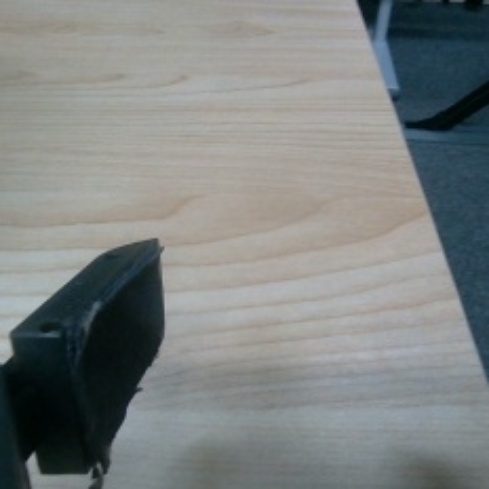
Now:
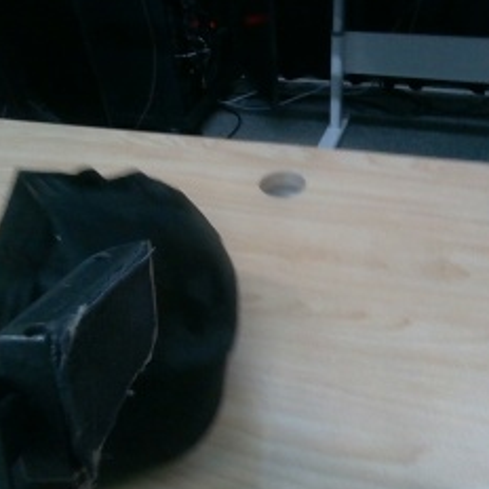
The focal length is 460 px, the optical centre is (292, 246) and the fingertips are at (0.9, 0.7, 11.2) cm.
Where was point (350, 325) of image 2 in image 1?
[100, 87]
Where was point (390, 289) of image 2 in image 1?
[164, 51]
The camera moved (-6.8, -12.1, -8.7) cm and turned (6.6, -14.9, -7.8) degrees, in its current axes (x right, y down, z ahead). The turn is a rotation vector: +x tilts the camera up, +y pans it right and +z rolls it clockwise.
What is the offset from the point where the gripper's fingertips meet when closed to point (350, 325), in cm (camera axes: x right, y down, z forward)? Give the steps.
Same point in image 1: (100, 87)
Lens distortion: small
Without the rotation = (100, 87) rotated by (-6.6, 14.9, 7.8) degrees = (250, 138)
Shift in y = 138 - 325 = -187 px
Pixels from centre = 138 - 246 = -108 px
Depth = (focal length · move down - pixels from centre · move ahead) / shift = (460 · (-12.1) - (-108) · (-8.7)) / (-187) = (-5566 - 939.6) / (-187) = -6505.6 / (-187) = 34.8 cm
Right of the camera = (x - centre x) · depth / focal length = (350 - 292) · 34.8 / 460 = 4.4 cm
Down from the camera = (y - centre y) · depth / focal length = (325 - 246) · 34.8 / 460 = 6.0 cm
Offset = (right, down, depth) - fingertips = (4.4, 6.0, 34.8) - (0.9, 0.7, 11.2) = (3.5, 5.3, 23.6) cm
Between the fingers? no
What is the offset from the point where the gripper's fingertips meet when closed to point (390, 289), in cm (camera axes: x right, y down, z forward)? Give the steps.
Same point in image 1: (164, 51)
Lens distortion: small
Without the rotation = (164, 51) rotated by (-6.6, 14.9, 7.8) degrees = (311, 109)
Shift in y = 109 - 289 = -180 px
Pixels from centre = 109 - 246 = -137 px
Depth = (focal length · move down - pixels from centre · move ahead) / shift = (460 · (-12.1) - (-137) · (-8.7)) / (-180) = (-5566 - 1191.9) / (-180) = -6757.9 / (-180) = 37.5 cm
Right of the camera = (x - centre x) · depth / focal length = (390 - 292) · 37.5 / 460 = 8.0 cm
Down from the camera = (y - centre y) · depth / focal length = (289 - 246) · 37.5 / 460 = 3.5 cm
Offset = (right, down, depth) - fingertips = (8.0, 3.5, 37.5) - (0.9, 0.7, 11.2) = (7.1, 2.8, 26.3) cm
Between the fingers? no
